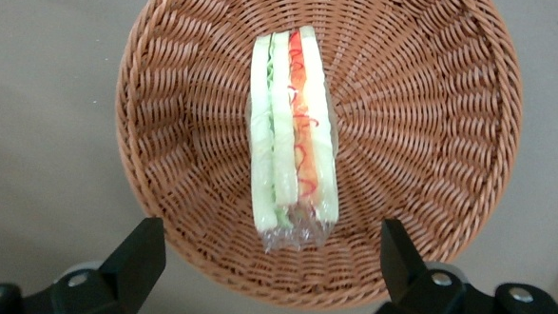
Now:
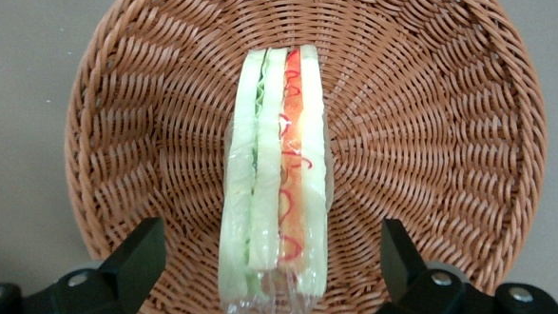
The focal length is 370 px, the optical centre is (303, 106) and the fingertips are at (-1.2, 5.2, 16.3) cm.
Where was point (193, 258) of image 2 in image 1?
[231, 219]
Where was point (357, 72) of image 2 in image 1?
[352, 44]
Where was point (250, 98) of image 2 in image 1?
[262, 76]
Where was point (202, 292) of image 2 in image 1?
[242, 245]
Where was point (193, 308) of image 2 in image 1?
[237, 258]
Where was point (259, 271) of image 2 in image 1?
[284, 205]
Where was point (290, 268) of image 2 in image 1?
[308, 202]
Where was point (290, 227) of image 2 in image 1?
[305, 172]
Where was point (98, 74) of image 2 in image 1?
[136, 72]
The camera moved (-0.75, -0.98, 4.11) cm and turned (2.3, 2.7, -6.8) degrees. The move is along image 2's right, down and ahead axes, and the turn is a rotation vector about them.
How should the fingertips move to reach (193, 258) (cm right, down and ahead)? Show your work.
Same point in image 1: (231, 219)
Lens distortion: small
Corrected for the turn = (231, 219) rotated by (-2.3, -2.7, 6.8) degrees = (198, 226)
Parallax in y = 226 - 258 = -32 px
Pixels from centre = 226 - 106 = 120 px
Depth = (focal length * move down - pixels from centre * move ahead) / parallax = (370 * (-0.98) - 120 * 4.11) / (-32) = (-362.6 - 493.2) / (-32) = -855.8 / (-32) = 26.7 cm
Right of the camera = (x - centre x) * depth / focal length = (193 - 303) * 26.7 / 370 = -7.9 cm
Down from the camera = (y - centre y) * depth / focal length = (258 - 106) * 26.7 / 370 = 11.0 cm
Offset = (right, down, depth) - fingertips = (-7.9, 11.0, 26.7) - (-1.2, 5.2, 16.3) = (-6.7, 5.8, 10.4) cm
Between the fingers? no
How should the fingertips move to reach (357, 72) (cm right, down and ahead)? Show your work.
Same point in image 1: (352, 44)
Lens distortion: small
Corrected for the turn = (352, 44) rotated by (-2.3, -2.7, 6.8) degrees = (340, 65)
Parallax in x = 340 - 357 = -17 px
Pixels from centre = 340 - 303 = 37 px
Depth = (focal length * move right - pixels from centre * move ahead) / parallax = (370 * (-0.75) - 37 * 4.11) / (-17) = (-277.5 - 152.07) / (-17) = -429.57 / (-17) = 25.3 cm
Right of the camera = (x - centre x) * depth / focal length = (357 - 303) * 25.3 / 370 = 3.7 cm
Down from the camera = (y - centre y) * depth / focal length = (72 - 106) * 25.3 / 370 = -2.3 cm
Offset = (right, down, depth) - fingertips = (3.7, -2.3, 25.3) - (-1.2, 5.2, 16.3) = (4.9, -7.5, 9.0) cm
Between the fingers? no
